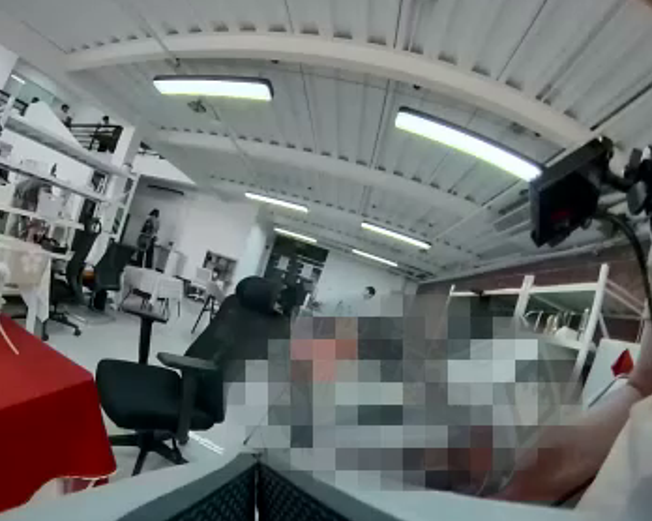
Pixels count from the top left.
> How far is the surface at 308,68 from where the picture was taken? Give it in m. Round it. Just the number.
2.32
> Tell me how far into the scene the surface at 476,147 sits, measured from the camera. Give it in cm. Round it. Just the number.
217
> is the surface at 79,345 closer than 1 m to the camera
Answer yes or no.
No.
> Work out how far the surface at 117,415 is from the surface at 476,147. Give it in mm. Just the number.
2794
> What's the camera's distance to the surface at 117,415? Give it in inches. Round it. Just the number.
29
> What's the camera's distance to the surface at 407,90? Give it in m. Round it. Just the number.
2.32
